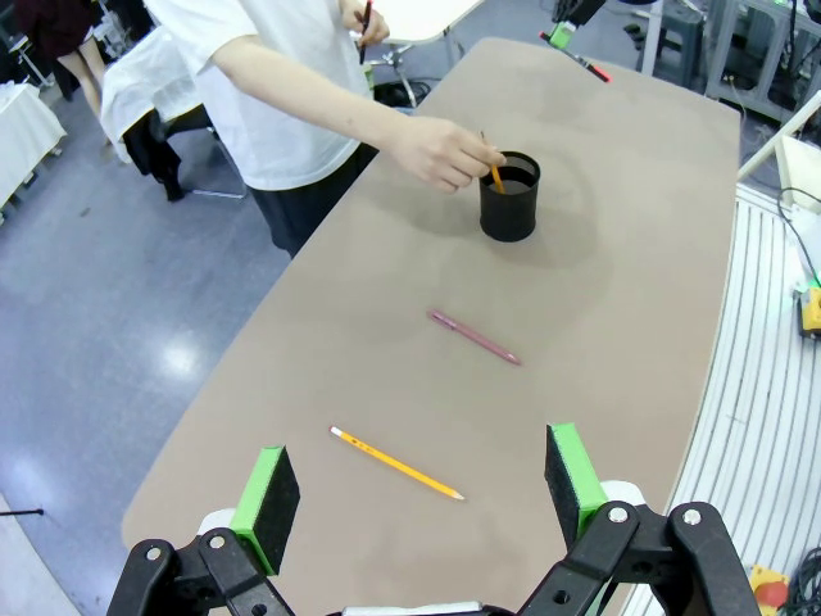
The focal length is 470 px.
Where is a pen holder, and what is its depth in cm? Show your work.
Pixel: (508, 214)
Endpoints: (480, 196), (536, 196)
Size in pixels = 536 - 480 = 56 px
True size: about 7.6 cm
Distance from the camera = focal length * true size / size in pixels = 470 * 7.6 / 56 = 63.8 cm
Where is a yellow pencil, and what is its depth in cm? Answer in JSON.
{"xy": [347, 436], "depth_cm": 54.3}
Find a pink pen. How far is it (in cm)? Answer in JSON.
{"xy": [443, 320], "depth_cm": 60.4}
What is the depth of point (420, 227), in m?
0.687
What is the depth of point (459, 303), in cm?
61.6
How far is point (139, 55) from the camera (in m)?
1.749
